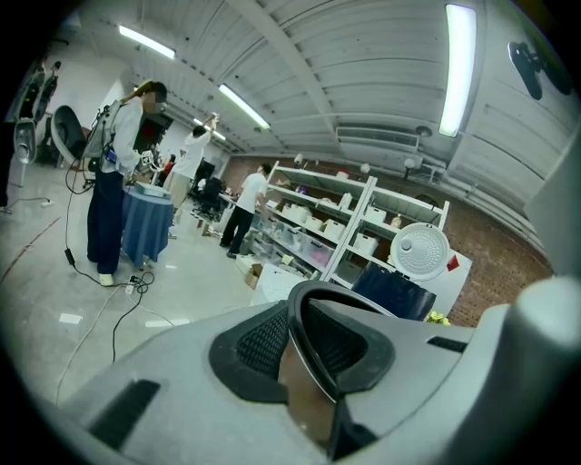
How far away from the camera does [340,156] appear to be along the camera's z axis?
8.220 ft

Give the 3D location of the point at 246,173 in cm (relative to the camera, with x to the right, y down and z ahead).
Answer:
(-168.2, -202.3, 436.1)

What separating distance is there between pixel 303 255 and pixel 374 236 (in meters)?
1.163

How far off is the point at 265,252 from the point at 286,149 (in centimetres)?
309.5

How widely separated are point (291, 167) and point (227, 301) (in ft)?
10.595

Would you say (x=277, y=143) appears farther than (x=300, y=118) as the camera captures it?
Yes

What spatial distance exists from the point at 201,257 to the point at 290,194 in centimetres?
175.5

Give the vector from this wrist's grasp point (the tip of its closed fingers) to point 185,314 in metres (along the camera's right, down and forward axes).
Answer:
(-0.891, 0.607, 0.723)

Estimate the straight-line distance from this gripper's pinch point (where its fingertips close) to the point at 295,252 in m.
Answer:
1.890

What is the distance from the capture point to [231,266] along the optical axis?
185.6 centimetres

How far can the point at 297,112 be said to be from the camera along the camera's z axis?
6.796 feet

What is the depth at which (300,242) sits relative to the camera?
1.966 m

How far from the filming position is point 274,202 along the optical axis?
2.854 m

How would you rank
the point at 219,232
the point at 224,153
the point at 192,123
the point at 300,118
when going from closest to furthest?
the point at 300,118
the point at 219,232
the point at 192,123
the point at 224,153

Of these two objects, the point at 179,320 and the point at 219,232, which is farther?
the point at 219,232

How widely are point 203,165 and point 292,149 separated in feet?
12.536

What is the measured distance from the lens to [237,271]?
183.1 cm

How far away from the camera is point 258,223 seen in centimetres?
253.0

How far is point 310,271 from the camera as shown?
1907 mm

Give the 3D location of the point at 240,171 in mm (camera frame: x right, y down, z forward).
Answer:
(-2040, -2273, 4619)

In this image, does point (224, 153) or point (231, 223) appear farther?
point (224, 153)

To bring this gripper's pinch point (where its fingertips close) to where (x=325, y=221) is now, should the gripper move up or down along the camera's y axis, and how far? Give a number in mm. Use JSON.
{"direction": "up", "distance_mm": 270}

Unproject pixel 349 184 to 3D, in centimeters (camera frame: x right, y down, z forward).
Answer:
(77.3, -69.5, 185.8)

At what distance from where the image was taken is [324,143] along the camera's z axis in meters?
2.704

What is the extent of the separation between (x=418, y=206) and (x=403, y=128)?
1156 mm

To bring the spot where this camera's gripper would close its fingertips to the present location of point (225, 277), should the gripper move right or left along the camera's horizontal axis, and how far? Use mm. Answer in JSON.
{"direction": "left", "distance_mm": 885}

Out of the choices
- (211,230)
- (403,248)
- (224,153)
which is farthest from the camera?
(224,153)
